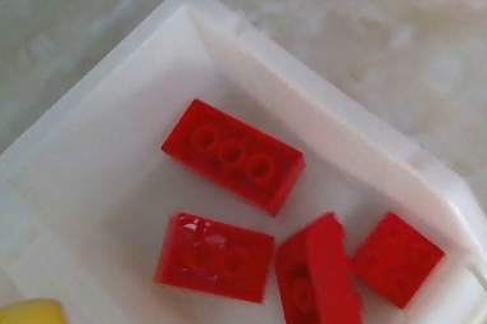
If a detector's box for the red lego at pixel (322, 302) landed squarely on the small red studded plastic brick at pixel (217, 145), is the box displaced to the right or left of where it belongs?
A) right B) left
B)
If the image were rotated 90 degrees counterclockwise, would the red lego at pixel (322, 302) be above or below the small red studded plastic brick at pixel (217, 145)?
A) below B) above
B)
